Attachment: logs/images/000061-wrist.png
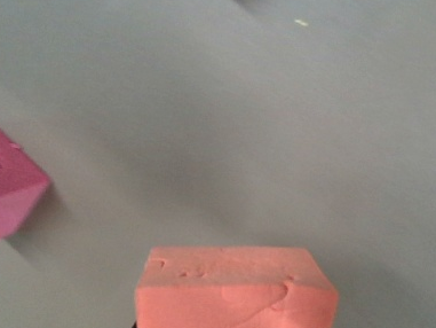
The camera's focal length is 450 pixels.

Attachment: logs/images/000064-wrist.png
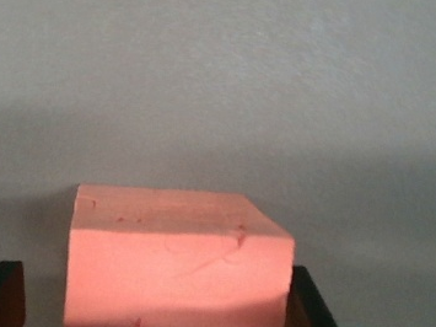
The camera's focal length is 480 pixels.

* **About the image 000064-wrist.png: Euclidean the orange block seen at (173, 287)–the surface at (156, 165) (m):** 0.058
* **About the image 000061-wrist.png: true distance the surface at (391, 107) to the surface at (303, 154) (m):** 0.059
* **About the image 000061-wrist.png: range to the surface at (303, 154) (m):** 0.271
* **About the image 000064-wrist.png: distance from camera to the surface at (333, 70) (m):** 0.181
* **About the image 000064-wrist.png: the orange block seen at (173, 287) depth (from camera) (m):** 0.126
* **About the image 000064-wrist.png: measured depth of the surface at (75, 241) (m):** 0.118
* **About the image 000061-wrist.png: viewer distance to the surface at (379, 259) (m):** 0.268
